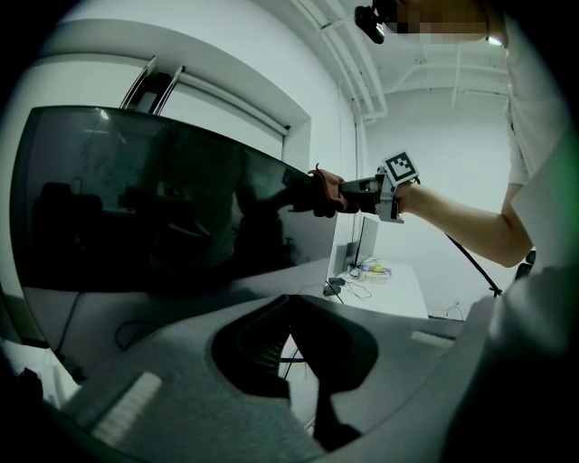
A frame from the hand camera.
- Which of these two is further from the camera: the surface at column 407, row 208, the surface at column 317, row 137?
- the surface at column 317, row 137
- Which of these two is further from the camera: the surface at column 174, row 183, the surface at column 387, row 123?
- the surface at column 387, row 123
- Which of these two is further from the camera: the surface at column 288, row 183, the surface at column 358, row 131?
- the surface at column 358, row 131
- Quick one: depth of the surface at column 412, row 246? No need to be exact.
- approximately 129 cm
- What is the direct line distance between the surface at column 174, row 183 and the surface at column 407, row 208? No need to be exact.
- approximately 42 cm
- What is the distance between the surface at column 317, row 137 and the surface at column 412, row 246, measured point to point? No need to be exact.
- approximately 162 cm
